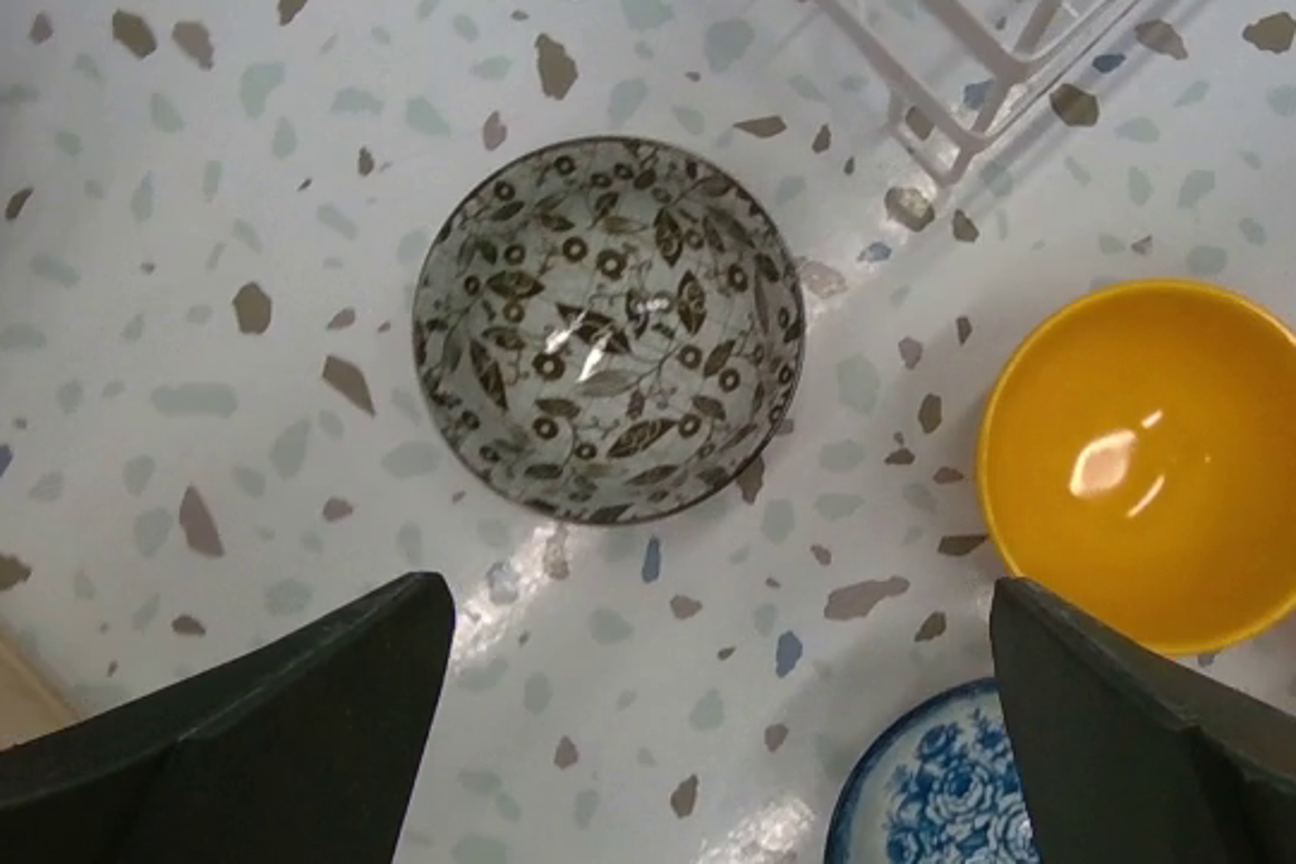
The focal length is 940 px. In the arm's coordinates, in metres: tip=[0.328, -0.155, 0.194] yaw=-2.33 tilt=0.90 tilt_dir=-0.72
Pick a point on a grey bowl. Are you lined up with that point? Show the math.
Grey bowl: at (607, 324)
Spot straight below the gripper: (761, 532)
Error right in the image ≈ -0.054 m
Error up in the image ≈ 0.073 m
Image right, in the arm's axes = (cos(yaw), sin(yaw)) = (cos(-2.33), sin(-2.33)) = (-0.688, -0.725)
Image up, in the arm's axes = (-sin(yaw), cos(yaw)) = (0.725, -0.688)
Move = error right × image right + error up × image up = -0.054 × (-0.688, -0.725) + 0.073 × (0.725, -0.688) = (0.090, -0.011) m
Goal = tip + move = (0.328, -0.155) + (0.090, -0.011) = (0.418, -0.166) m
Length of the move = √(0.090² + (-0.011)²) = 0.091 m
Lined up (within 0.02 m)? 0.091 ≥ 0.02, so no
